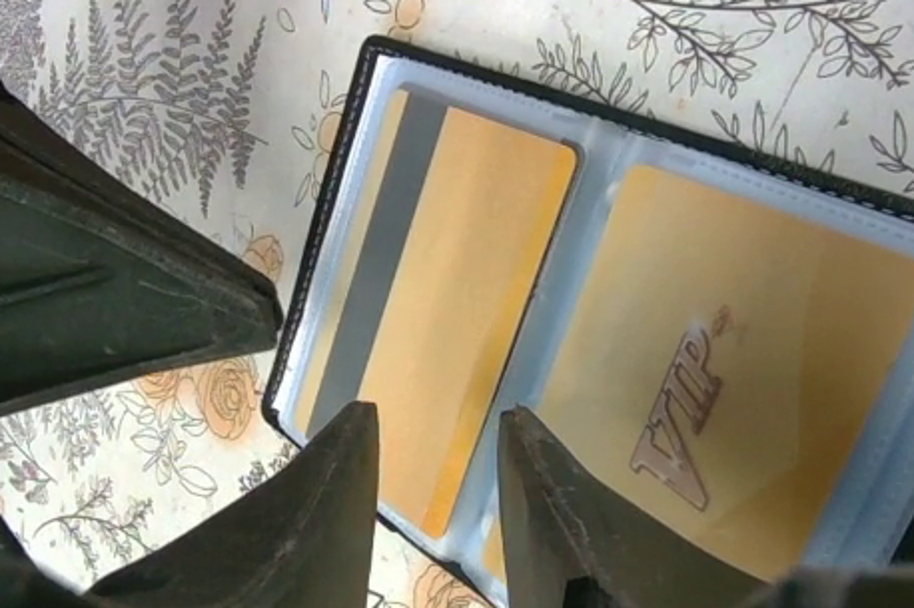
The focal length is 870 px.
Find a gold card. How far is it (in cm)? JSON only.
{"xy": [747, 309], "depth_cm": 14.2}
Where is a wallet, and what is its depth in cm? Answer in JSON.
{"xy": [801, 349], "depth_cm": 13.6}
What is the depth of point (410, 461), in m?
0.189
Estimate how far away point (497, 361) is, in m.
0.175
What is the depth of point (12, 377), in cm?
18.8
